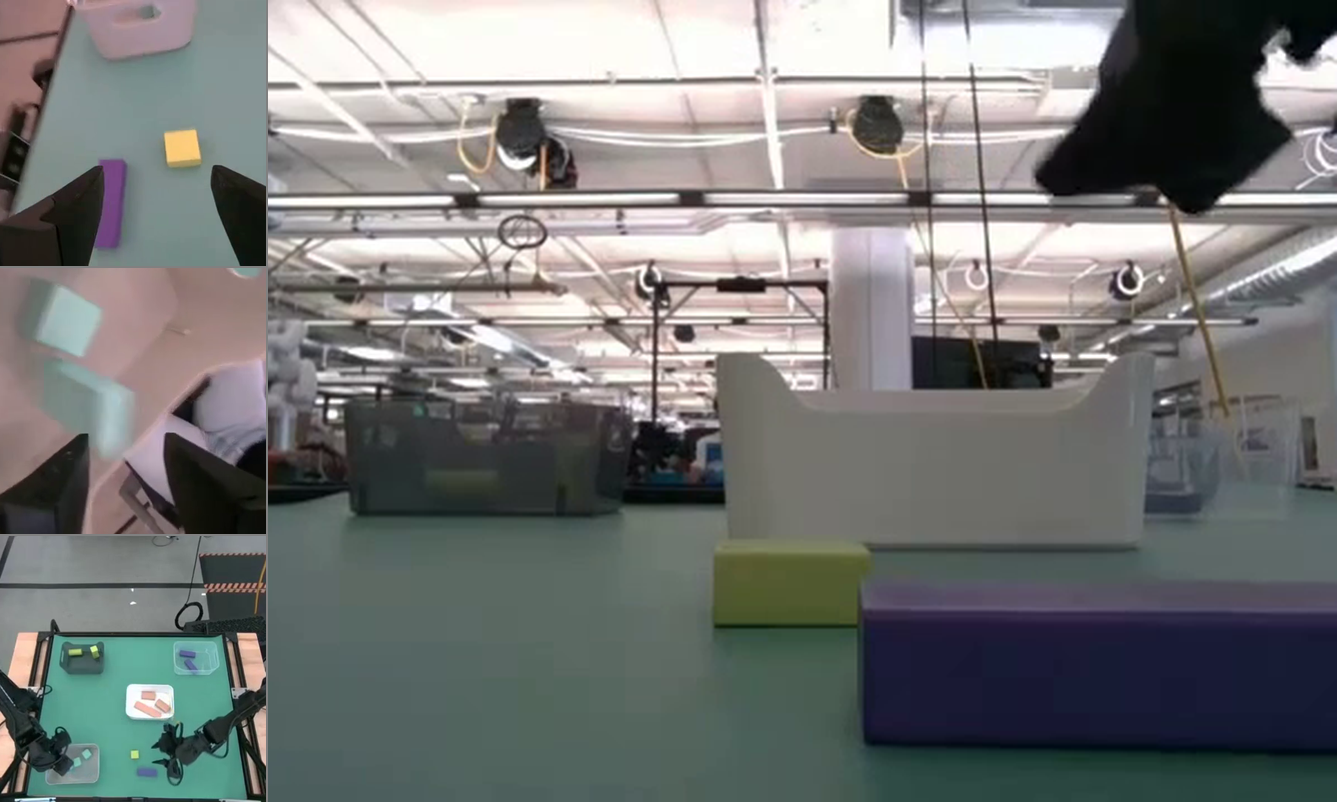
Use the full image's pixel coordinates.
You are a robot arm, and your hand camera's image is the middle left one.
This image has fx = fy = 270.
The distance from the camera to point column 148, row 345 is 216 millimetres.
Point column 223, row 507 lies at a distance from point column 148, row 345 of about 166 millimetres.
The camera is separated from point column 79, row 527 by 83 millimetres.
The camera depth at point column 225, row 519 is 64 millimetres.
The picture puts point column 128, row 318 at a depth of 199 millimetres.
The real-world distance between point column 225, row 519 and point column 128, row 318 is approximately 163 millimetres.
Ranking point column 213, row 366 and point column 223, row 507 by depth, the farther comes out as point column 213, row 366.
